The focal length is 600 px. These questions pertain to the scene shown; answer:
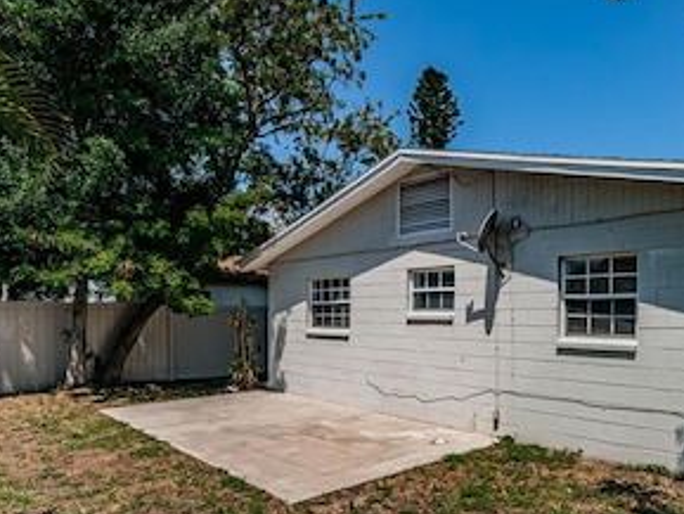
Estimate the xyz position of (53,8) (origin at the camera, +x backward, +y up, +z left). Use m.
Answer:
(-11.84, 4.30, 4.89)

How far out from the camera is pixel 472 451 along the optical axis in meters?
7.06

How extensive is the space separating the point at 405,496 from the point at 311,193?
1315 cm

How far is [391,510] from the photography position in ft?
17.3

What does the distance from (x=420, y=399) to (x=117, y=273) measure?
5.91 metres

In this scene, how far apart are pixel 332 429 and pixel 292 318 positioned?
3.99 meters

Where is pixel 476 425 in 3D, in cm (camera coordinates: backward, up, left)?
(-798, -235, -192)

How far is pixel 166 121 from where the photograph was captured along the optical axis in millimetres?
12827

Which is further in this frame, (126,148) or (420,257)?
(126,148)

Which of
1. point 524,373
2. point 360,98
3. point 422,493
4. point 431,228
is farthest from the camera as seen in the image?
point 360,98

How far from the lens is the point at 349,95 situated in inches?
719

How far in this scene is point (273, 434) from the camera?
27.7 feet

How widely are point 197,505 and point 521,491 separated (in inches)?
121

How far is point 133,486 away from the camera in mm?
6413

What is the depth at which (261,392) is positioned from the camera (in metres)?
12.5

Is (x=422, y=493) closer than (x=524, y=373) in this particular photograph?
Yes

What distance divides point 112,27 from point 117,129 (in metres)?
1.88

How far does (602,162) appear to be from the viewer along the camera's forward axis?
248 inches

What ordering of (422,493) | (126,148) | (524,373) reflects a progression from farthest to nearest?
(126,148), (524,373), (422,493)

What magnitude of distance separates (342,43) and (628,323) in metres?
13.2

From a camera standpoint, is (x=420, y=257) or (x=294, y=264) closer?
(x=420, y=257)

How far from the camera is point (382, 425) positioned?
885cm

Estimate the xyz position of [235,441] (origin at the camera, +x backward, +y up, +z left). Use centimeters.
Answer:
(-811, -248, 132)
